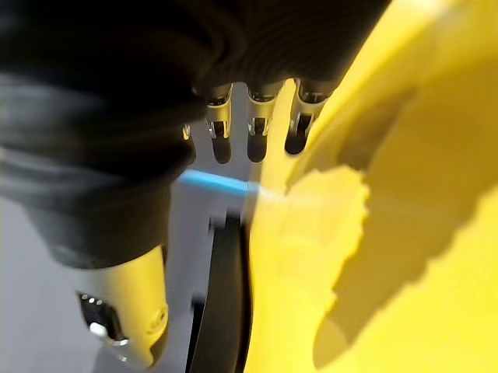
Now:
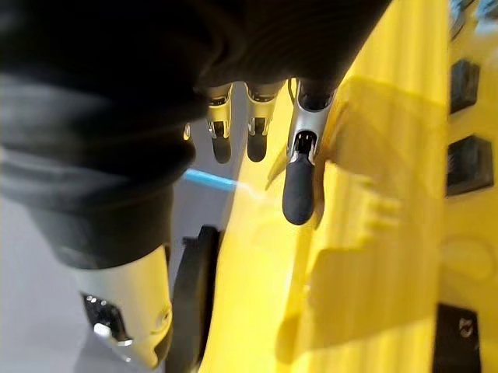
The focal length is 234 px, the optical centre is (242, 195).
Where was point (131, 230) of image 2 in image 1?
on the gripper
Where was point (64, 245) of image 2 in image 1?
on the gripper
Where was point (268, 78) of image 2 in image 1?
on the gripper
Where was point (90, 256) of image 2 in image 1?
on the gripper
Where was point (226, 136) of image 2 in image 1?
on the gripper
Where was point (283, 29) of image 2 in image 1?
on the gripper
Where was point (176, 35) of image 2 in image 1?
on the gripper
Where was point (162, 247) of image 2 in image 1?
on the gripper
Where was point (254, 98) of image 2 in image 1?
on the gripper
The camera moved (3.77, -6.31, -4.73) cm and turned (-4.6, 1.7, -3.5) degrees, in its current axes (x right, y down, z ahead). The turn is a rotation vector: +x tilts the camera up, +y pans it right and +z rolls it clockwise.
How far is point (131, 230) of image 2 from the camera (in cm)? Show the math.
Match in image 1: it moves with the camera, so can't triangulate
Depth ≈ 6.3 cm
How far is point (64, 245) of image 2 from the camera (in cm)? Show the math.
Match in image 1: it moves with the camera, so can't triangulate
Depth ≈ 6.1 cm
